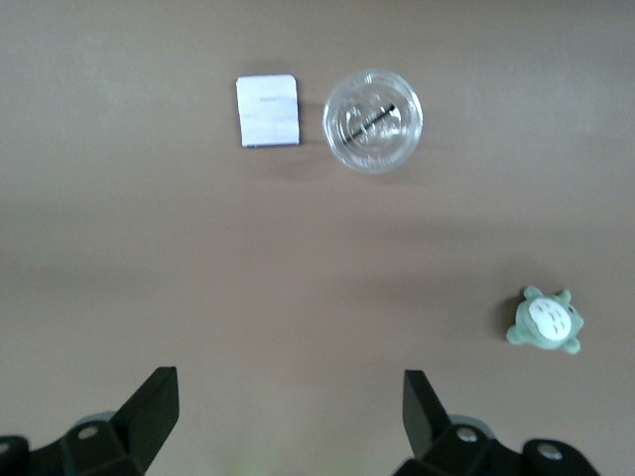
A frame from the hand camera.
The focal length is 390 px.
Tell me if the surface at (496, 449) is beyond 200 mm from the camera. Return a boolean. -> false
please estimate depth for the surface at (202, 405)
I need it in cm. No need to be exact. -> 61 cm
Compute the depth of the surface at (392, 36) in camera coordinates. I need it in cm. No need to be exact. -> 49 cm
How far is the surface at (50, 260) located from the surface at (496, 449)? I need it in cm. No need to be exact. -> 61 cm
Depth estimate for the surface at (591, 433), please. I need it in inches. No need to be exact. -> 27 in
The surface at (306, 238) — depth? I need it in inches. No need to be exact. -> 22 in
